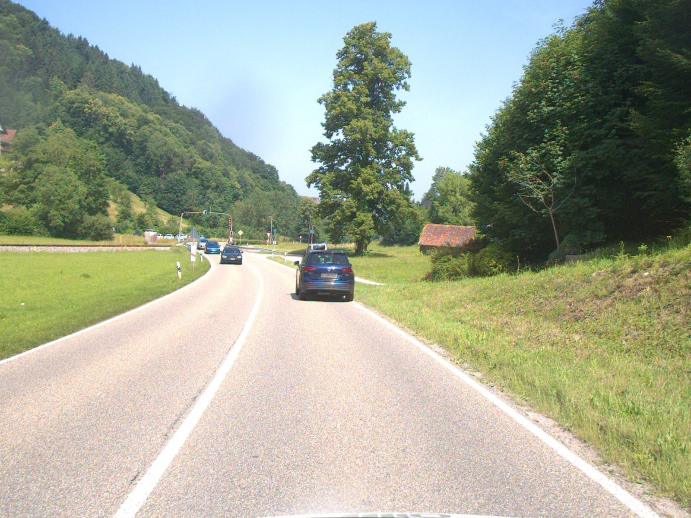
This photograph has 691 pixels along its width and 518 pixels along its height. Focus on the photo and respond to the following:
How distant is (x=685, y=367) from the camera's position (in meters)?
7.86

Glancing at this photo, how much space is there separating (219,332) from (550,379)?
733cm

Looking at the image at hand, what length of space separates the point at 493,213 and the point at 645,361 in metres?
22.1

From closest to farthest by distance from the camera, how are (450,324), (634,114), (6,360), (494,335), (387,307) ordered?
(6,360), (494,335), (450,324), (387,307), (634,114)

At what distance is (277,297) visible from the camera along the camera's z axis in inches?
952

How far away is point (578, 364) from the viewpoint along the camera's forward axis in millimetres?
8885

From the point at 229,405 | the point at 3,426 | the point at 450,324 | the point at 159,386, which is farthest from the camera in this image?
the point at 450,324

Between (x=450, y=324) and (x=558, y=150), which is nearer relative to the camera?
(x=450, y=324)

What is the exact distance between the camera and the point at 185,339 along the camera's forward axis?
40.7 ft

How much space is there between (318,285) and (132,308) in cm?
585

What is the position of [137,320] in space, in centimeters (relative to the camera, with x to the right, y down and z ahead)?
(-462, 131, 1557)

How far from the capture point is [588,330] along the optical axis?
34.9 ft

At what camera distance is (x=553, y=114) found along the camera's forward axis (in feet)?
87.5

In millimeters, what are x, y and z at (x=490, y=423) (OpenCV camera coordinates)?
(1331, 1438, 6392)

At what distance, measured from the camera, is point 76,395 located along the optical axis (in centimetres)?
751

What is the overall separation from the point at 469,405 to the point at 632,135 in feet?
73.7

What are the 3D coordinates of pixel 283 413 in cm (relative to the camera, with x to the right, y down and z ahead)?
(-59, 142, 672)

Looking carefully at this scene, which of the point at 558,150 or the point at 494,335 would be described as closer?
the point at 494,335

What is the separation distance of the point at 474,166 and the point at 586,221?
21.7 ft

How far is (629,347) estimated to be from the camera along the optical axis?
9.40 metres

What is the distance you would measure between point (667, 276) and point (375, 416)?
706 centimetres

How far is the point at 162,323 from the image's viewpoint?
594 inches

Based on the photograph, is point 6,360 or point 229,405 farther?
point 6,360
